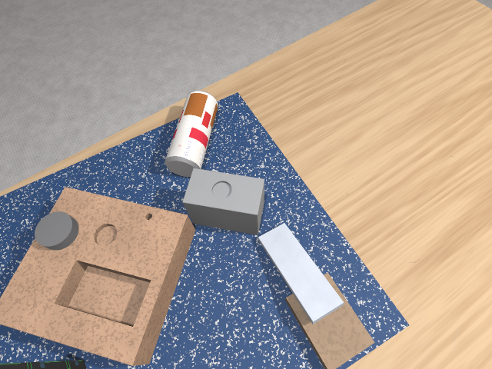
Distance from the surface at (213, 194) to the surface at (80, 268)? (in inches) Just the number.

7

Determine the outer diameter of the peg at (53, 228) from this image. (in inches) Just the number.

2

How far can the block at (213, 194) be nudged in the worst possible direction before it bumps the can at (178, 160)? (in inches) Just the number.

1

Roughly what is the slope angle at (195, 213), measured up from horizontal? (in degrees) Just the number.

90

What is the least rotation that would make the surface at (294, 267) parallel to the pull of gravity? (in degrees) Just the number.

77

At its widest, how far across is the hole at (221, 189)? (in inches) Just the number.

1

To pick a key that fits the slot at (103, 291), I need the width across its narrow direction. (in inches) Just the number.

2

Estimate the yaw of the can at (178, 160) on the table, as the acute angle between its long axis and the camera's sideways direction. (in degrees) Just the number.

80

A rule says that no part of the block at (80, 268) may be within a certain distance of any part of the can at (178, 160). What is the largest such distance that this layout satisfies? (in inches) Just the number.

3

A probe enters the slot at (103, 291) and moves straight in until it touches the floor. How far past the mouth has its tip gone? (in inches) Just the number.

1

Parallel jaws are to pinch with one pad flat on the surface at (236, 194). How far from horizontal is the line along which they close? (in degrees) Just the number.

89

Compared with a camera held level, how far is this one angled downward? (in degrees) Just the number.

62

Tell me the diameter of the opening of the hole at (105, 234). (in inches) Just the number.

1

